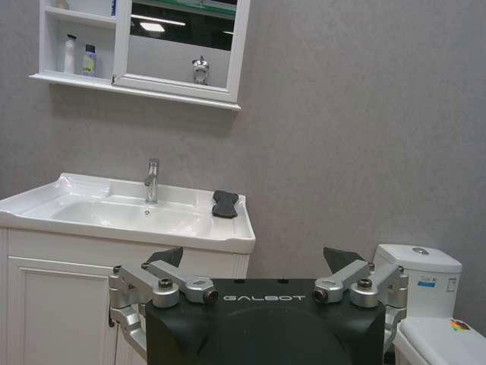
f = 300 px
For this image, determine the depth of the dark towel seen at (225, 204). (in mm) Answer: Close to 1235 mm.
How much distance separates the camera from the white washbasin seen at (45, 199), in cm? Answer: Looks like 108.3 cm.
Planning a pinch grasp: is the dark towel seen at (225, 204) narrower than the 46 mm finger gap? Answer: no
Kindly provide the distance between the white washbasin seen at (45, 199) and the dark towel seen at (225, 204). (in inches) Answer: Around 26.5 in, point to point.
